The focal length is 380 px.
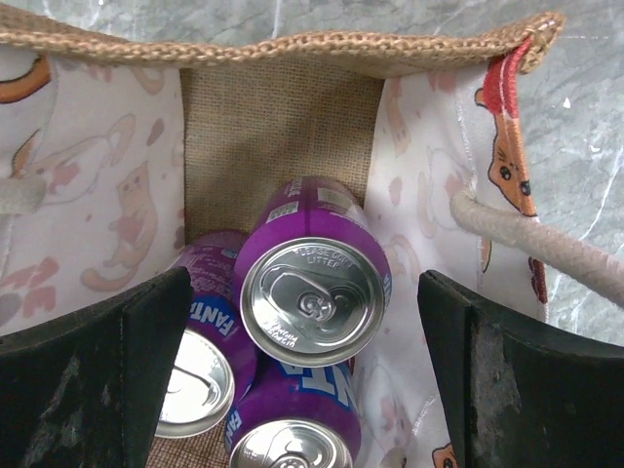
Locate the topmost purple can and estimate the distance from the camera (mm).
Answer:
(312, 292), 141 mm

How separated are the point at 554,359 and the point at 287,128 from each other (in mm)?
195

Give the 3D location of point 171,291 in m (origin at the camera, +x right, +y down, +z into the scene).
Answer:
(-0.050, 0.020, 0.129)

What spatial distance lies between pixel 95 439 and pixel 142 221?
0.143 metres

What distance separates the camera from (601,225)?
0.846 feet

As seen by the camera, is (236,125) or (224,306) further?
(236,125)

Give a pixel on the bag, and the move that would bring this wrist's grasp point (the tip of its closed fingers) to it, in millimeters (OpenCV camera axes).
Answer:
(283, 117), offset (-19, -85, 81)

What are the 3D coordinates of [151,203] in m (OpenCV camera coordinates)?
(-0.093, -0.016, 0.213)

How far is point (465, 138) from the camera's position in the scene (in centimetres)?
11.6

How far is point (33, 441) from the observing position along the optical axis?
68 mm

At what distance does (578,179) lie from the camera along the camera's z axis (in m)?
0.248

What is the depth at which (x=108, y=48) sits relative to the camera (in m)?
0.086

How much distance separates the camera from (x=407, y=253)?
18.5cm

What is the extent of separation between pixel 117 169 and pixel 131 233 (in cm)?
4.2

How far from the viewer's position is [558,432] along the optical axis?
6.8cm

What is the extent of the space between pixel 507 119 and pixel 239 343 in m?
0.124

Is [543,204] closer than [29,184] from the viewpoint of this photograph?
No

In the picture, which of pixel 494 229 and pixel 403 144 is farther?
pixel 403 144

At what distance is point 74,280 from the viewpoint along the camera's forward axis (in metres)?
0.175
